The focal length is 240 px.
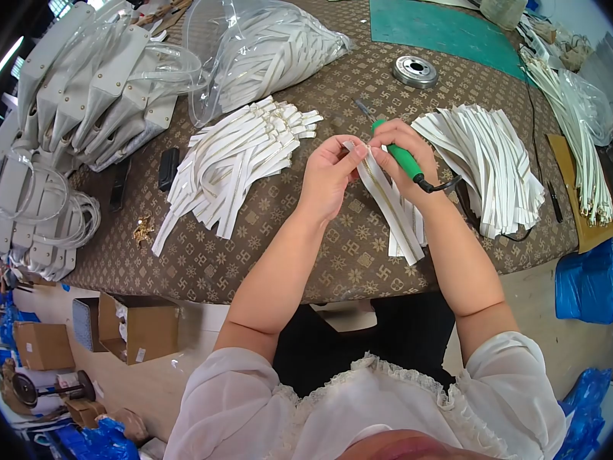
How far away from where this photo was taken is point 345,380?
24.9 cm

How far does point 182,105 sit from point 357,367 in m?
0.733

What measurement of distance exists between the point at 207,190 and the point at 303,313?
15.34 inches

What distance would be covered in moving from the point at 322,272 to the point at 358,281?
6.0 cm

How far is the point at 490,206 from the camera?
307 millimetres

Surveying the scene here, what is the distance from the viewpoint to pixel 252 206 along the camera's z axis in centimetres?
42.3

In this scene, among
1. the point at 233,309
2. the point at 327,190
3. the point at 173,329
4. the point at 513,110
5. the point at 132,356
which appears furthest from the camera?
the point at 173,329

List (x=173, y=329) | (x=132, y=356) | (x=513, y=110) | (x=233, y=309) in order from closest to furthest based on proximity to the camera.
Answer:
(x=233, y=309) → (x=513, y=110) → (x=132, y=356) → (x=173, y=329)

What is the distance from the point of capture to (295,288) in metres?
0.326

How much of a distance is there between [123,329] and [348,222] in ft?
4.681

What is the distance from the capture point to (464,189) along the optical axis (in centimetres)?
36.0

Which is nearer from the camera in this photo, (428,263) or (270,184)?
(428,263)

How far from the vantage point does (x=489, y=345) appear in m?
0.196

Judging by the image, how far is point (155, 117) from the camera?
485mm

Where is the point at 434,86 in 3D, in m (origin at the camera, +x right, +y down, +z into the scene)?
(0.306, -0.345, 0.426)

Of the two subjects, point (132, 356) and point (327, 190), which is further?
point (132, 356)

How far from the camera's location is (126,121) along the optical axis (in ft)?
1.346

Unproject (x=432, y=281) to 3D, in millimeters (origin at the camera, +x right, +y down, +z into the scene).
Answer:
(210, 87, 349)

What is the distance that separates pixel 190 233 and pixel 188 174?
125 mm

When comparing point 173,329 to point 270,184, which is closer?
point 270,184

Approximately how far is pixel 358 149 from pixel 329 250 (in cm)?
17.4

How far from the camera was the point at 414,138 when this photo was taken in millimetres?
250

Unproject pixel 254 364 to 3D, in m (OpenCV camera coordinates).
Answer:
(-0.065, 0.164, 0.250)
